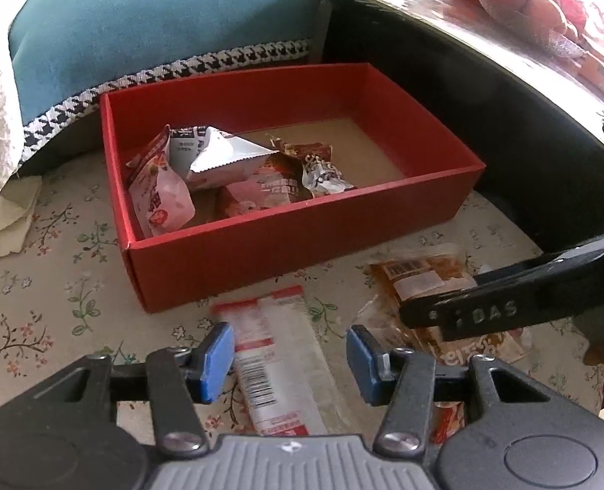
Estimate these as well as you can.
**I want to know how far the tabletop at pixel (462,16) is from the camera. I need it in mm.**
411 millimetres

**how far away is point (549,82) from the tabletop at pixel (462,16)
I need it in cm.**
18.0 centimetres

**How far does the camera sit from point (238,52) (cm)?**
34.7 centimetres

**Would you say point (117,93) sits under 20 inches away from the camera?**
yes

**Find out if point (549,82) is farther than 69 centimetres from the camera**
no

